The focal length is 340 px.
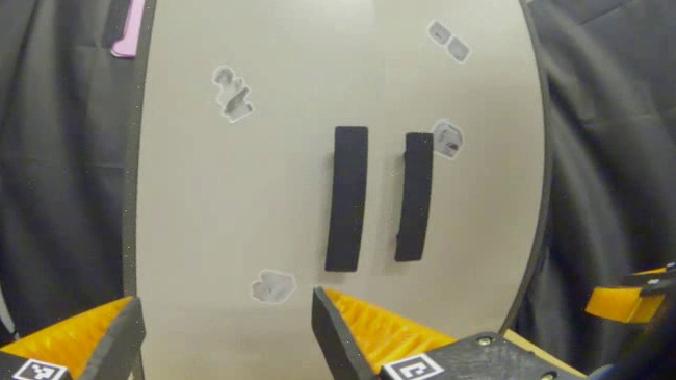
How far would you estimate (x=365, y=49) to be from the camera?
13.29 inches

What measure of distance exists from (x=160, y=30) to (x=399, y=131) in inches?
11.94

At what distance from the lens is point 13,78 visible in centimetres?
57.3

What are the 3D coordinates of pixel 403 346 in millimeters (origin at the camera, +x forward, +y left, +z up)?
(105, -28, -62)

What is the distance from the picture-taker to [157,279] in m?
0.333

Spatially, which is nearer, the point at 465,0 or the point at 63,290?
the point at 465,0

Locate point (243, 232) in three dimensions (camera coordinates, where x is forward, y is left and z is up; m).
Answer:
(0.339, 0.096, -0.053)

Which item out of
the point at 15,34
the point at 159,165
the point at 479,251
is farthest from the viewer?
the point at 15,34

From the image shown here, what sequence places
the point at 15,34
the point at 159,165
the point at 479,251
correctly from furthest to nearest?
the point at 15,34, the point at 479,251, the point at 159,165

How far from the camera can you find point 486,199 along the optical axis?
389 millimetres

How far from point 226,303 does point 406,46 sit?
0.385 meters

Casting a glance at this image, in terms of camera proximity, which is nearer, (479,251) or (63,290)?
(479,251)

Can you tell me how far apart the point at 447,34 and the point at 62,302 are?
111.5cm

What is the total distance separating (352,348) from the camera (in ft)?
0.350

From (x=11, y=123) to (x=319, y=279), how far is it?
0.961m

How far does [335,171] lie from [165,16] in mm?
281

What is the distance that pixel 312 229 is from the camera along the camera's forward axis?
13.76 inches

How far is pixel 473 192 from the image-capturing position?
1.260ft

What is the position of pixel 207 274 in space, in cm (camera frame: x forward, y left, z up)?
(34.0, 13.6, -11.1)

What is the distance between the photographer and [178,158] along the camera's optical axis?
1.049ft

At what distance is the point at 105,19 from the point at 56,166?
1.846 ft

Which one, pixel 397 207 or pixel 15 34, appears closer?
pixel 397 207

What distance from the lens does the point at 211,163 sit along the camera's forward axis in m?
0.326
